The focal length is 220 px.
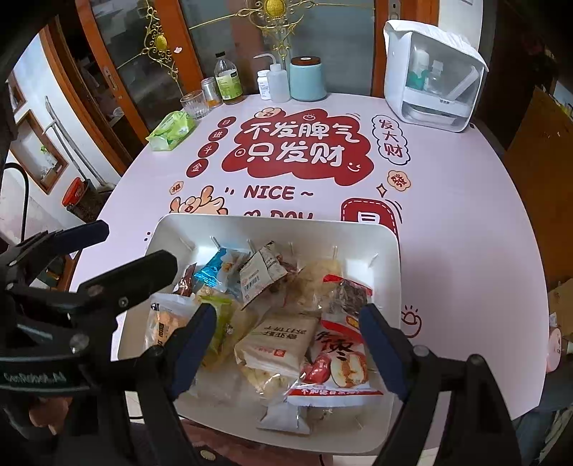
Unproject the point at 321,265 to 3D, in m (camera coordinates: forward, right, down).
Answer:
(0.280, 0.044, 0.024)

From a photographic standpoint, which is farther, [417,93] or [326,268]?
[417,93]

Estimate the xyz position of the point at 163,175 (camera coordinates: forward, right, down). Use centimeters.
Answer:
(46.9, -31.2, -17.9)

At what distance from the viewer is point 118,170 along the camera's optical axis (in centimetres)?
106.3

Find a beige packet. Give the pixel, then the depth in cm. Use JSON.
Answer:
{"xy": [279, 340], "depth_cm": 19.2}

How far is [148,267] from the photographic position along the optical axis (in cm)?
8.4

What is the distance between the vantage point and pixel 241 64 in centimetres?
55.6

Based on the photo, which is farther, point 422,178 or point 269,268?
point 422,178

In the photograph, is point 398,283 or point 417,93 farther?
point 417,93

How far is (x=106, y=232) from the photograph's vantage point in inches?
5.49

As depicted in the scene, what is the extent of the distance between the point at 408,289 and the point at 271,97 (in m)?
0.639

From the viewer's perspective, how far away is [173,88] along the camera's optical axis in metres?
0.653

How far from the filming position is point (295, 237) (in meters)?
0.271

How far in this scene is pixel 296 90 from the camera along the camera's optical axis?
1.747 feet

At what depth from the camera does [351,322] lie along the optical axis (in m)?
0.211

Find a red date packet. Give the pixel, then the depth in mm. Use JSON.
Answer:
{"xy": [337, 361], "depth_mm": 181}

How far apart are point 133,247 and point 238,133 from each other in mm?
378

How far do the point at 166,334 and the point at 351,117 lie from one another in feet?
2.024

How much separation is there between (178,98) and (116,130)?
620 mm
